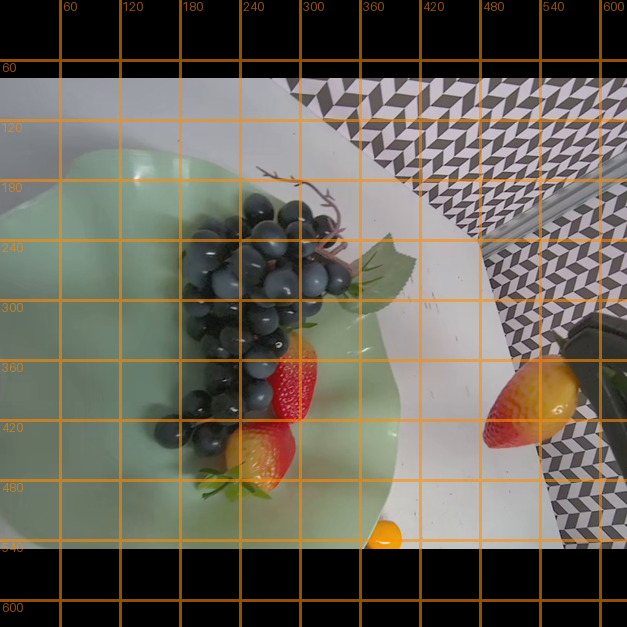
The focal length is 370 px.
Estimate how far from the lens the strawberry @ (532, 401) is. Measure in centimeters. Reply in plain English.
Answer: Seen from the camera, the strawberry @ (532, 401) lies at a depth of 17.4 centimeters.
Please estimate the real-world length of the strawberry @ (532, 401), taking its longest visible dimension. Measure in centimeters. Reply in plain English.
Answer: A ruler laid along the strawberry @ (532, 401) would read about 5.0 centimeters.
